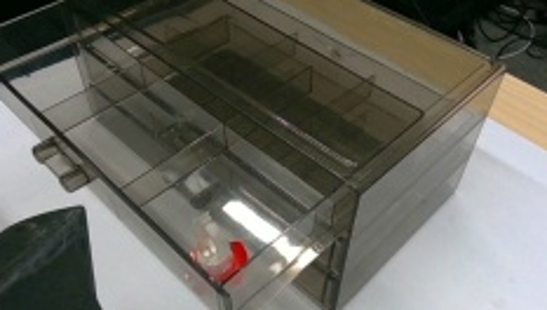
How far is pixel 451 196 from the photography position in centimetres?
33.9

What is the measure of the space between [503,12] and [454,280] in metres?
1.868

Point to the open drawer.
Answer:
(151, 163)

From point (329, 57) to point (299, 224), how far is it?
0.163m

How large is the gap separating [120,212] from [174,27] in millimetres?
185

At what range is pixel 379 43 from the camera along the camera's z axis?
1.024 feet

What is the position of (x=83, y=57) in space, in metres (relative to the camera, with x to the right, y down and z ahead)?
(-0.124, -0.063, 0.343)

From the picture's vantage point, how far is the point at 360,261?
10.03 inches

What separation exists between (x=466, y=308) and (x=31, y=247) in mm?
263

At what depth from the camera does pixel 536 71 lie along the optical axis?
1633 mm

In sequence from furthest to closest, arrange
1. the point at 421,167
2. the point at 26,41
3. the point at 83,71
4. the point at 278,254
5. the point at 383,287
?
the point at 83,71
the point at 26,41
the point at 383,287
the point at 421,167
the point at 278,254

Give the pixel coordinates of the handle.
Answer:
(62,165)

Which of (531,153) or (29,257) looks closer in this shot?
(29,257)

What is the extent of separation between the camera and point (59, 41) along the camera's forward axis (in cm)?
33.4

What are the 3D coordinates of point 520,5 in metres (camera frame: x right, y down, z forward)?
(0.931, -0.561, 1.923)

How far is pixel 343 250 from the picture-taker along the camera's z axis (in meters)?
0.231

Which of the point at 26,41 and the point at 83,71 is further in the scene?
the point at 83,71

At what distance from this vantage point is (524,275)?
293mm

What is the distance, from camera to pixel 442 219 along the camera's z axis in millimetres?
325
